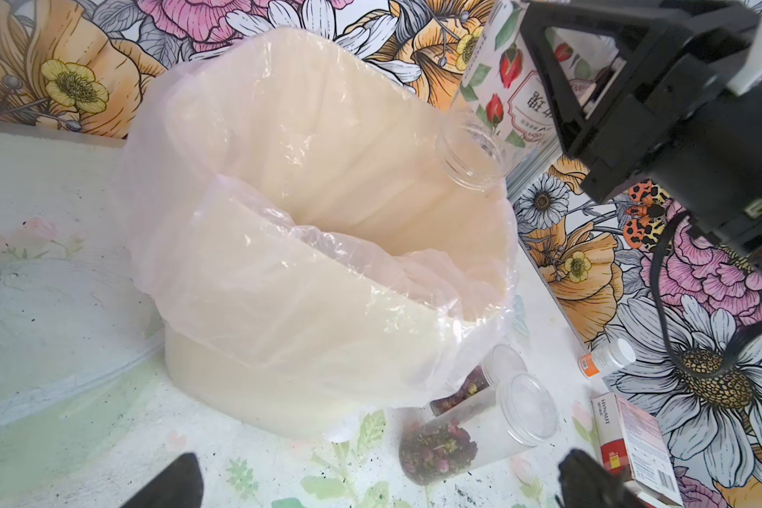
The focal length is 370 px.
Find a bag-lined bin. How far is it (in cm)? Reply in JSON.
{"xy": [328, 268], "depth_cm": 16.7}
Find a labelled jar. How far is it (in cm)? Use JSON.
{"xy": [489, 117], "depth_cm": 24.4}
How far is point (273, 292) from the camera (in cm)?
17.4
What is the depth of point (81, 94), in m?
0.434
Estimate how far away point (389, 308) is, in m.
0.174
